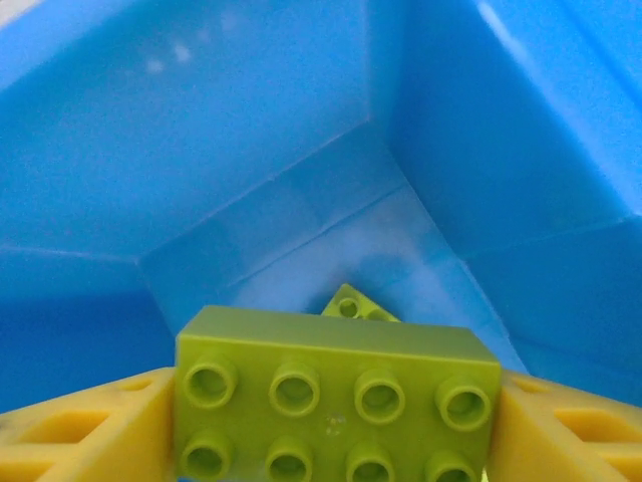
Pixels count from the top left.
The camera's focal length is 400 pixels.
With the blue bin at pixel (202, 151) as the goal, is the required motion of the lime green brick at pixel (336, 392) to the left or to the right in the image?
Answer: Left
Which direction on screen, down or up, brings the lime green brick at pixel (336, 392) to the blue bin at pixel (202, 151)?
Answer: Up
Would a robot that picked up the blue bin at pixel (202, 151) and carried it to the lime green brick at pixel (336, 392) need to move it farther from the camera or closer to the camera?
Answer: Closer
